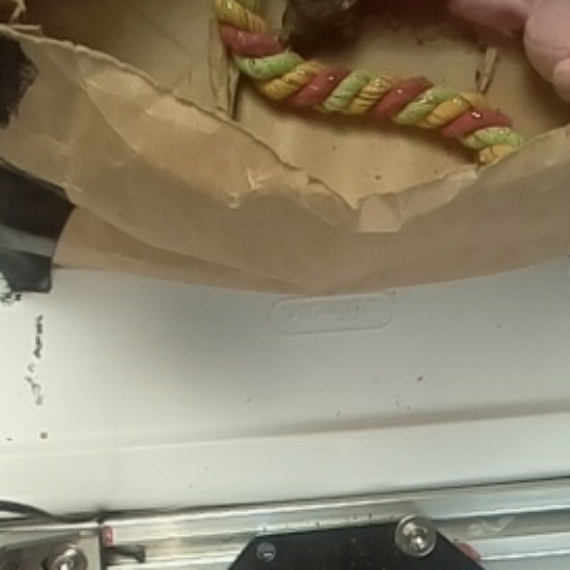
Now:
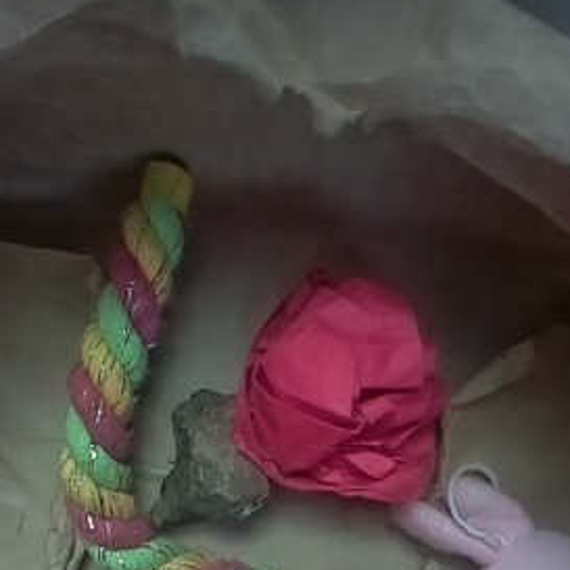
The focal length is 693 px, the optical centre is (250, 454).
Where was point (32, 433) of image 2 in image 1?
[186, 14]
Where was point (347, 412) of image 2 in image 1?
out of view
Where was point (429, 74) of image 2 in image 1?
out of view
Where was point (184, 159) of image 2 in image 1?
out of view
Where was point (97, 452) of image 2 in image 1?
out of view
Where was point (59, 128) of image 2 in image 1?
out of view
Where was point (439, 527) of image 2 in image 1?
out of view
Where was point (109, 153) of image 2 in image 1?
out of view
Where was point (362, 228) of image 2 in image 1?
out of view
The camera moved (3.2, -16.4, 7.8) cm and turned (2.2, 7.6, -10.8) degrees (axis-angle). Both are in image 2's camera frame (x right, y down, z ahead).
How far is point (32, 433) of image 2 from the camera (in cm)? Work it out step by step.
In image 1: (186, 14)
Lens distortion: too large to triangulate
Estimated depth ≈ 19.3 cm
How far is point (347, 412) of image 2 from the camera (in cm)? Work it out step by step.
In image 1: out of view, so can't triangulate
Estimated depth ≈ 14.8 cm
